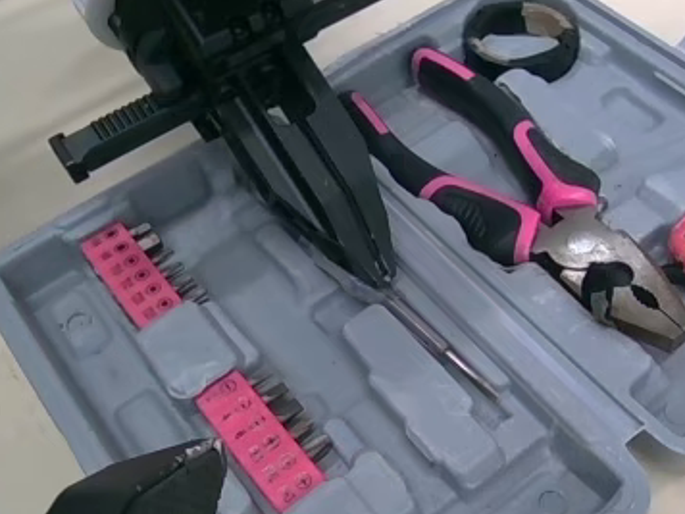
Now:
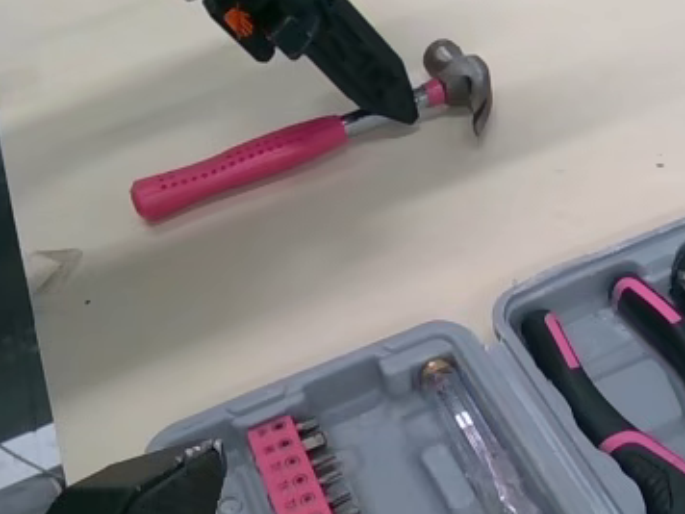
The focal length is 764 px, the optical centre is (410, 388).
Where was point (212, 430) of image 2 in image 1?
[45, 250]
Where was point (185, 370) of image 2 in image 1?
[4, 212]
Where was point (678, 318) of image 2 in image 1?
[471, 75]
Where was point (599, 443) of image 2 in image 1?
[417, 192]
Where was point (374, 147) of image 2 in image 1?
out of view
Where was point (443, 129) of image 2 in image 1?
out of view
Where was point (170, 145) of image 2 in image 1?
out of view
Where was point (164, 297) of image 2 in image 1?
out of view
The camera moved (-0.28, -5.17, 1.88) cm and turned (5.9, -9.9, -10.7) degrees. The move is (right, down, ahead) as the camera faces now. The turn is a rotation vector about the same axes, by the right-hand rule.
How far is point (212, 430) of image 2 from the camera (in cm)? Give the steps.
In image 1: (45, 250)
Lens distortion: small
With the camera's turn undone = (45, 250) rotated by (-5.9, 9.9, 10.7) degrees = (222, 287)
Parallax in y = 287 − 430 = -143 px
Pixels from centre = 287 − 388 = -101 px
Depth = (focal length × move down − pixels from centre × move ahead) ÷ parallax = (764 × (-5.17) − (-101) × 1.88) ÷ (-143) = (-3949.88 − (-189.88)) ÷ (-143) = -3760 ÷ (-143) = 26.3 cm
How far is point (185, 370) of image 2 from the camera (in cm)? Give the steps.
In image 1: (4, 212)
Lens distortion: small
With the camera's turn undone = (4, 212) rotated by (-5.9, 9.9, 10.7) degrees = (195, 248)
Parallax in y = 248 − 370 = -122 px
Pixels from centre = 248 − 388 = -140 px
Depth = (focal length × move down − pixels from centre × move ahead) ÷ parallax = (764 × (-5.17) − (-140) × 1.88) ÷ (-122) = (-3949.88 − (-263.2)) ÷ (-122) = -3686.68 ÷ (-122) = 30.2 cm
